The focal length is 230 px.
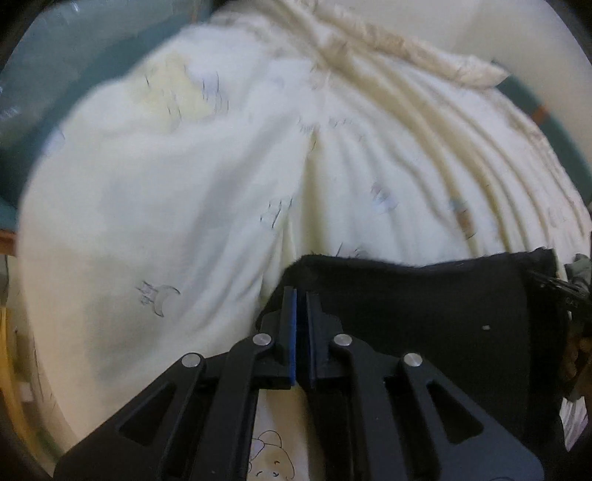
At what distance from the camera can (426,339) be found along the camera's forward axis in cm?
12.1

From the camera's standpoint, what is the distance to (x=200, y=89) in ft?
0.35

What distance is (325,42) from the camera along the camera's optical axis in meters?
0.34

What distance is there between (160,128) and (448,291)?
0.693 ft

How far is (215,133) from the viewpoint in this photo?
0.368ft

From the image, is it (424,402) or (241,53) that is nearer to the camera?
(424,402)

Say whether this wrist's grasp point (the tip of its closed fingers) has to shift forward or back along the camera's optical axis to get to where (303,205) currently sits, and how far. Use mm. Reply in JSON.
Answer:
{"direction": "forward", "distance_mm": 34}

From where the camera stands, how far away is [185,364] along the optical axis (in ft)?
0.20

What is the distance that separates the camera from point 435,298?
5.46 inches

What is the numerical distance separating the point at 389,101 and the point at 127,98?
1.141 feet

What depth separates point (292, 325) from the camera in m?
0.09

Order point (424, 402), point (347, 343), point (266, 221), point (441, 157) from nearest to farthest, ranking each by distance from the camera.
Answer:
point (424, 402) < point (347, 343) < point (266, 221) < point (441, 157)

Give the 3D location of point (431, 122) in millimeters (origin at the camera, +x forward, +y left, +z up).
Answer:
(298, -226, 193)

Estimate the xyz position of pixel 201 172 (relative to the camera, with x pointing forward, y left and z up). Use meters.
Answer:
(0.103, 0.048, 0.032)

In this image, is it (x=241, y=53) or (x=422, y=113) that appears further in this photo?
(x=422, y=113)

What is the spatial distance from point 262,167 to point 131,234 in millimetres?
93

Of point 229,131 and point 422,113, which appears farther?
point 422,113

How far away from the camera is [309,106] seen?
0.713 ft

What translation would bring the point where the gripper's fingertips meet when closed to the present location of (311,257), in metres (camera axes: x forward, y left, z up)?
(0.010, -0.009, 0.022)

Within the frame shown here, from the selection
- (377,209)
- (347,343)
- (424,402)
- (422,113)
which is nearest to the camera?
(424,402)

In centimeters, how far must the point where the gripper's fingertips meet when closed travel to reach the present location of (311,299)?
2.6

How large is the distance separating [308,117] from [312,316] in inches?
7.37

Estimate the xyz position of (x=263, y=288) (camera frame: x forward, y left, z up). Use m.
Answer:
(0.137, 0.021, -0.031)

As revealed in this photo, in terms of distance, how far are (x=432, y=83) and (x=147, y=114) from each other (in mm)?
634

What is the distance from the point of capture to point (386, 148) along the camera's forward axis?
0.766ft

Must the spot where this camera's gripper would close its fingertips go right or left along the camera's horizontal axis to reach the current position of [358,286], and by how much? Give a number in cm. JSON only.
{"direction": "right", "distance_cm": 4.0}

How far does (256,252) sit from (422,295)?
0.388 feet
